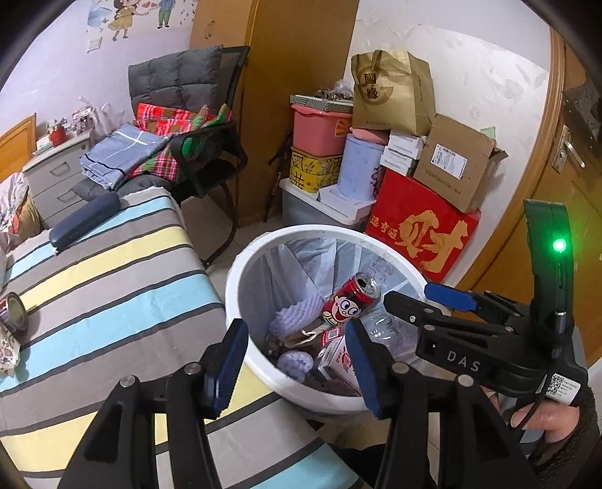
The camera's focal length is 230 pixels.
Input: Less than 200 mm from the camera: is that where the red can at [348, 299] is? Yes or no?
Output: No.
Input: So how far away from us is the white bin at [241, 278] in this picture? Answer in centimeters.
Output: 22.2
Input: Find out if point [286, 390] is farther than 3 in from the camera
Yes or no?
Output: Yes.
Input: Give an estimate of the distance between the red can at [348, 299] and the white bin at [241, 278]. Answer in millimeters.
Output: 153
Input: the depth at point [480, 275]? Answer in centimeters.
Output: 71.0
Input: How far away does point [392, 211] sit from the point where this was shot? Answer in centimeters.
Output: 80.1
